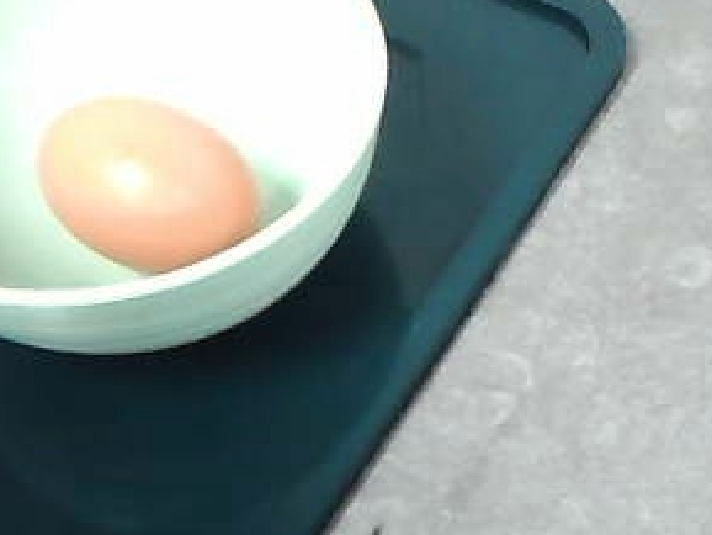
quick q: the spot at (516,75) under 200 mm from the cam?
no

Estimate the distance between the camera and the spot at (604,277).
~308 mm

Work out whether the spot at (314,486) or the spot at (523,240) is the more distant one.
the spot at (523,240)

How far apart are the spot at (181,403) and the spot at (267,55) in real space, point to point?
~96 mm

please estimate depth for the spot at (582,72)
~346 mm

